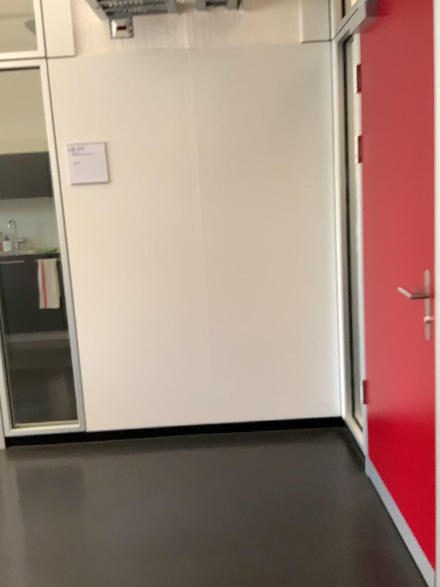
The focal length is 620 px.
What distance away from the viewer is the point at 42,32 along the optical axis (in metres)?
3.22

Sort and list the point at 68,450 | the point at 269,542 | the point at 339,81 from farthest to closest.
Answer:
the point at 68,450
the point at 339,81
the point at 269,542

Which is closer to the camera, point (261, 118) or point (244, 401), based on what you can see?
point (261, 118)

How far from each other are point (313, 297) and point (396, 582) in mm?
1656

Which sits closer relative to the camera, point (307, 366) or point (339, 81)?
point (339, 81)

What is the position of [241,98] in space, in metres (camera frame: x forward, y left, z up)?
(3.31, -0.11, 1.04)

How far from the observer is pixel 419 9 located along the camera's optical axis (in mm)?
1877

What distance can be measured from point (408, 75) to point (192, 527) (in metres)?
1.95

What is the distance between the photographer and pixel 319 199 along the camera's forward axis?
3415mm

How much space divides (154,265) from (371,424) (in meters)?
1.44

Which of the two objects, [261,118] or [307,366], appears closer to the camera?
[261,118]

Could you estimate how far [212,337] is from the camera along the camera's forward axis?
353cm

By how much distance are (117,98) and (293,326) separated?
1.57 m

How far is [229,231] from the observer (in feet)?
11.2

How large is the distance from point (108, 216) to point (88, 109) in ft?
1.88

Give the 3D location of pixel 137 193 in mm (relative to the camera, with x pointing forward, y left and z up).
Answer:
(3384, 451, 547)

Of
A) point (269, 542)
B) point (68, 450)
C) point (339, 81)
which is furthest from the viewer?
point (68, 450)

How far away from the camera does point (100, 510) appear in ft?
9.22

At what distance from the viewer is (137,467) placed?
3.23 meters

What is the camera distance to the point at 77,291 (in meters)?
3.45

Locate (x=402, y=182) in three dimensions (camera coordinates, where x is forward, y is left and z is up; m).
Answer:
(2.17, -0.64, 0.39)

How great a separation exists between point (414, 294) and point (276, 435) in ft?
5.45

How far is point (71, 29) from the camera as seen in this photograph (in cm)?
320
